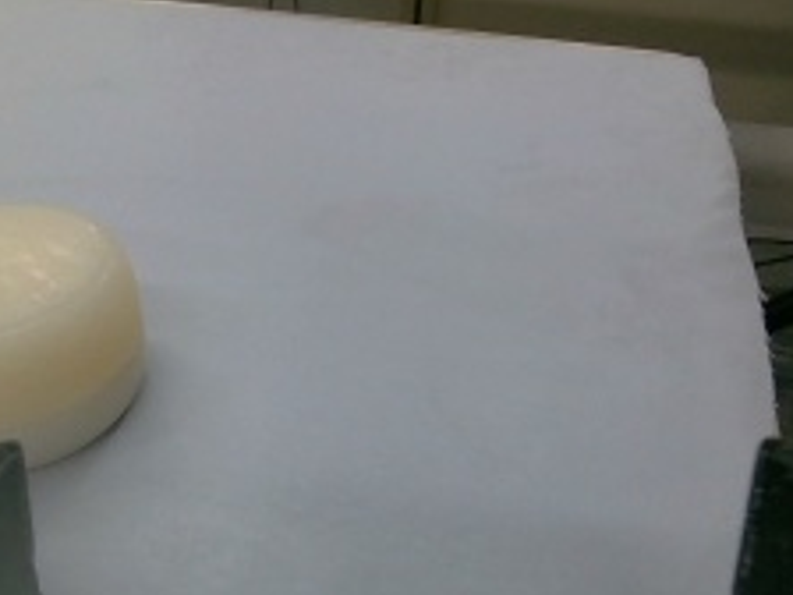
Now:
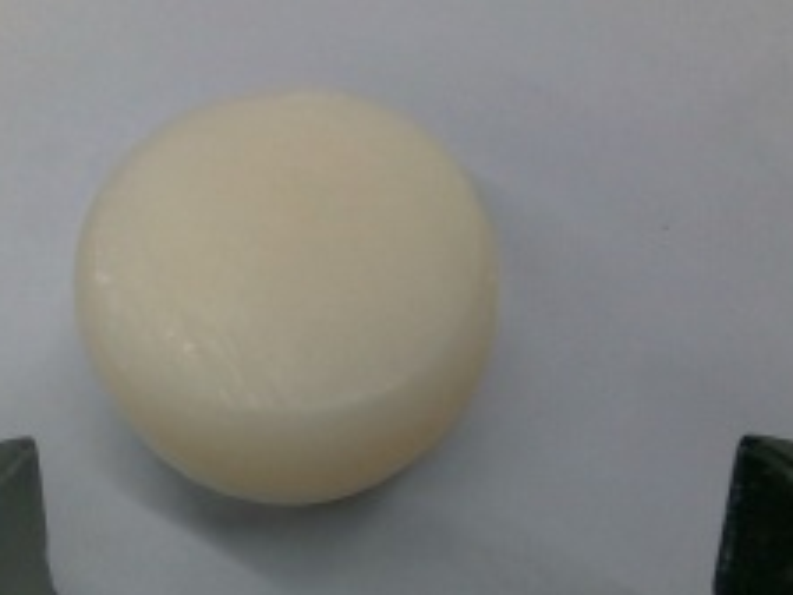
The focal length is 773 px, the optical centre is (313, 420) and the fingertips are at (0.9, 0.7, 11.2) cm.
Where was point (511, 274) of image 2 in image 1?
[167, 320]
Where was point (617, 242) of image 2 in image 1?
[248, 296]
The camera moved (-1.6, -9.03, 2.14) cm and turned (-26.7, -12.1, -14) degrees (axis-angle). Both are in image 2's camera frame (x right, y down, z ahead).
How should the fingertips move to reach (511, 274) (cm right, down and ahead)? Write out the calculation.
Same point in image 1: (167, 320)
Lens distortion: small
Without the rotation = (167, 320) rotated by (26.7, 12.1, 14) degrees = (405, -115)
Parallax in y = -115 − 274 = -389 px
Pixels from centre = -115 − 420 = -535 px
Depth = (focal length × move down − pixels from centre × move ahead) ÷ parallax = (773 × (-9.03) − (-535) × 2.14) ÷ (-389) = (-6980.19 − (-1144.9)) ÷ (-389) = -5835.29 ÷ (-389) = 15.0 cm
Right of the camera = (x − centre x) × depth ÷ focal length = (511 − 313) × 15.0 ÷ 773 = 3.8 cm
Down from the camera = (y − centre y) × depth ÷ focal length = (274 − 420) × 15.0 ÷ 773 = -2.8 cm
Offset = (right, down, depth) − fingertips = (3.8, -2.8, 15.0) − (0.9, 0.7, 11.2) = (2.9, -3.5, 3.8) cm
Would closing now pinch that exact spot? no
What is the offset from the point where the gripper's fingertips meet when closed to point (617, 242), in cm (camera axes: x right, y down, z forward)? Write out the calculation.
Same point in image 1: (248, 296)
Lens distortion: small
Without the rotation = (248, 296) rotated by (26.7, 12.1, 14) degrees = (509, -132)
Parallax in y = -132 − 242 = -374 px
Pixels from centre = -132 − 420 = -552 px
Depth = (focal length × move down − pixels from centre × move ahead) ÷ parallax = (773 × (-9.03) − (-552) × 2.14) ÷ (-374) = (-6980.19 − (-1181.28)) ÷ (-374) = -5798.91 ÷ (-374) = 15.5 cm
Right of the camera = (x − centre x) × depth ÷ focal length = (617 − 313) × 15.5 ÷ 773 = 6.1 cm
Down from the camera = (y − centre y) × depth ÷ focal length = (242 − 420) × 15.5 ÷ 773 = -3.6 cm
Offset = (right, down, depth) − fingertips = (6.1, -3.6, 15.5) − (0.9, 0.7, 11.2) = (5.2, -4.3, 4.3) cm
Would closing now pinch that exact spot? no
